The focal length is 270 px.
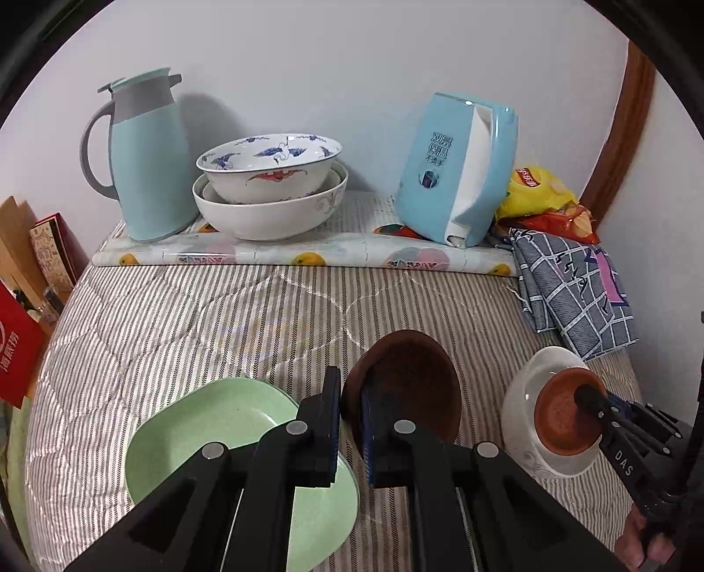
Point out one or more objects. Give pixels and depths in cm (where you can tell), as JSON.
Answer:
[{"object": "pale green plate", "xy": [211, 436], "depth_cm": 16.7}, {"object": "white bowl", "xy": [524, 392], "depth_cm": 16.5}, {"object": "grey checked cloth", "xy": [572, 282]}, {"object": "blue kettle", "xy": [458, 172], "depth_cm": 26.7}, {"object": "teal thermos jug", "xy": [143, 154], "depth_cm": 21.9}, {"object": "terracotta dish", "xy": [561, 416]}]

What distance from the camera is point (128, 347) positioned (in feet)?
0.70

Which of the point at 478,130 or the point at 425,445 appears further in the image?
the point at 478,130

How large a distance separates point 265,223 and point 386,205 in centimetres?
22.2

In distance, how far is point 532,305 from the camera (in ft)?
0.92

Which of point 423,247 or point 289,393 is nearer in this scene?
point 289,393

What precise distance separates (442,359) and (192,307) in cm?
24.8

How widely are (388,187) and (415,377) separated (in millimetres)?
385

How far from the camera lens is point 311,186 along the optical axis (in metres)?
0.28

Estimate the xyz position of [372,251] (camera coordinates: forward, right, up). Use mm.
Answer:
(295, 28, 60)

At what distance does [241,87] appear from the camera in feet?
0.91

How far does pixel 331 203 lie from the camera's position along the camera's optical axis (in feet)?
0.92

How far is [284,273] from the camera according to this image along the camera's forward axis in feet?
0.96

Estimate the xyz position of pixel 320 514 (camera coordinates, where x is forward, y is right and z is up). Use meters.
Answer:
(0.146, -0.019, -0.144)

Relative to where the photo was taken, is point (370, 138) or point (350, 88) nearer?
point (350, 88)

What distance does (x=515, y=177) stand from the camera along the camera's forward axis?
0.36 m

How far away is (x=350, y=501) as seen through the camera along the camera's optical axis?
138 millimetres
